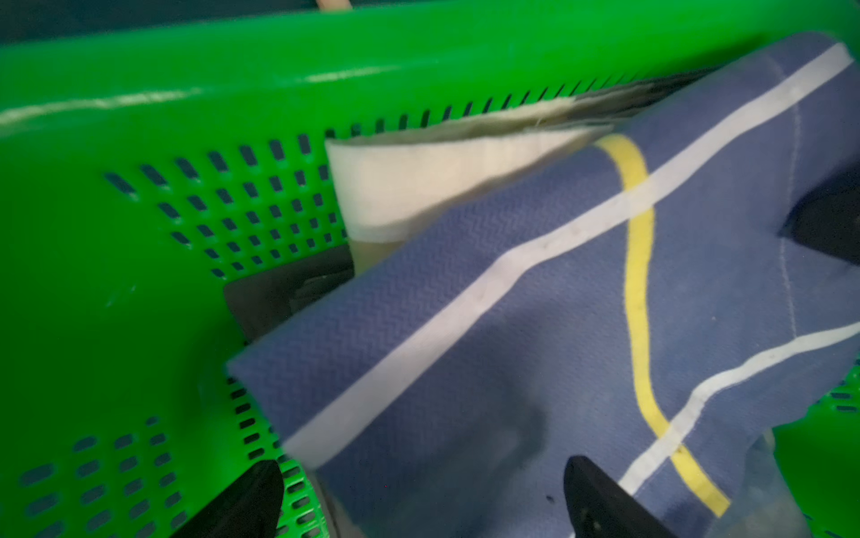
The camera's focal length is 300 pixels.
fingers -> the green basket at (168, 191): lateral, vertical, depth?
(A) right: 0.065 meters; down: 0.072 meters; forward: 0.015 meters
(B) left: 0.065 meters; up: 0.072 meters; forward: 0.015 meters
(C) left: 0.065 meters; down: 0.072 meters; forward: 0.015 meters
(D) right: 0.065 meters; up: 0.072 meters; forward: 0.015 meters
(B) left: 0.065 meters; up: 0.072 meters; forward: 0.015 meters
